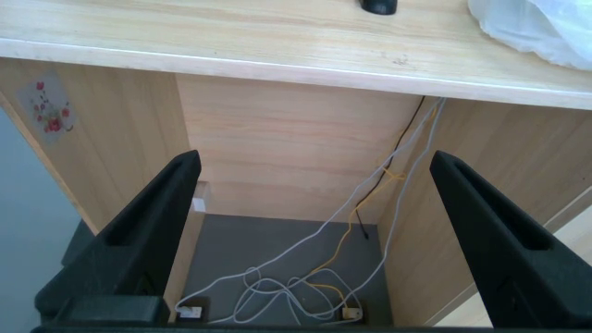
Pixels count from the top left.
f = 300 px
How far does the camera sit from pixel 31,240?
=> 1.06 m
Compute the depth of pixel 377,230 in camera coordinates.
=> 1.32 m
what depth is pixel 440,141 at
=> 0.87 m
Given 2.2 m, is pixel 18,209 nearer the camera than that?
=> yes
Report the point-to-point distance between pixel 18,209 and pixel 440,141.
=> 1.40 m
Is pixel 340,201 more than 0.7 m from where the picture was taken?
=> yes
So how far away from us is pixel 218,220 in this picture?
=> 1.31 m
